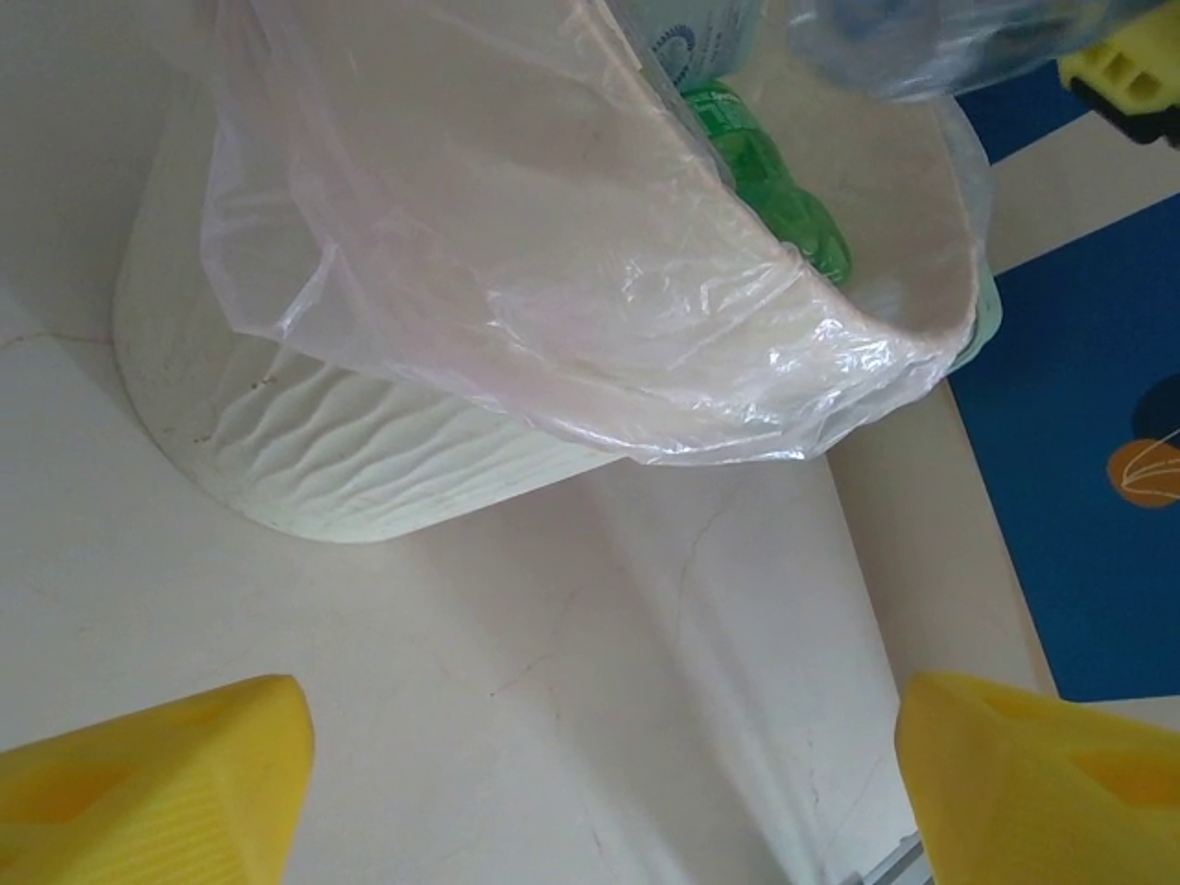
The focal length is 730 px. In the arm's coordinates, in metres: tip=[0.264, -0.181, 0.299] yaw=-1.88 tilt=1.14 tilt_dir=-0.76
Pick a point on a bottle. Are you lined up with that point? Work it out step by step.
Bottle: pixel (788, 211)
Going straight down, the gripper lands at: (94, 800)
Offset right in the picture ≈ 0.130 m
Offset up in the picture ≈ 0.204 m
Picture right, in the arm's axes = (cos(yaw), sin(yaw)) = (cos(-1.88), sin(-1.88)) = (-0.304, -0.953)
Picture up, in the arm's axes = (-sin(yaw), cos(yaw)) = (0.953, -0.304)
Move = offset right * picture right + offset up * picture up = 0.130 * (-0.304, -0.953) + 0.204 * (0.953, -0.304) = (0.155, -0.186) m
Target = tip + move = (0.264, -0.181) + (0.155, -0.186) = (0.419, -0.367) m
Length of the move = sqrt(0.155^2 + (-0.186)^2) = 0.242 m
Lined up (within 0.02 m)? 0.242 >= 0.02, so no
